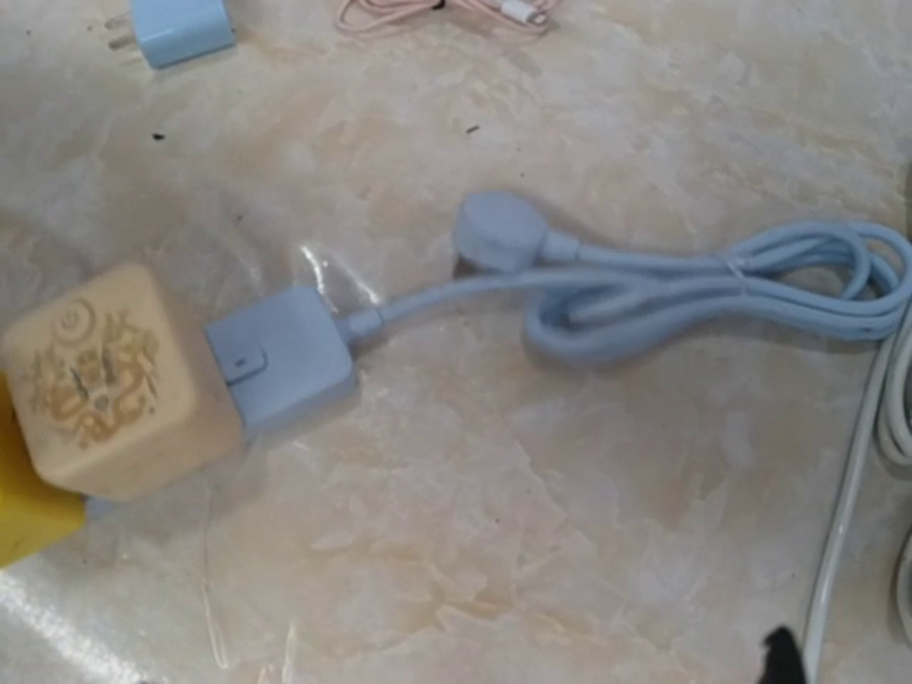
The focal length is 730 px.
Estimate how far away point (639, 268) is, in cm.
29.2
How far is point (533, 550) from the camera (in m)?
0.286
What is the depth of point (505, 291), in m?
0.307
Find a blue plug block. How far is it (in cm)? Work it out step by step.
Pixel: (278, 356)
Edges: (258, 301), (305, 409)
Span in the image = √((305 - 258)² + (409 - 301)²) = 118 px
Physical span ≈ 4.6 cm
Depth = focal length × physical span / span in the image = 730 × 4.6 / 118 = 28.5 cm
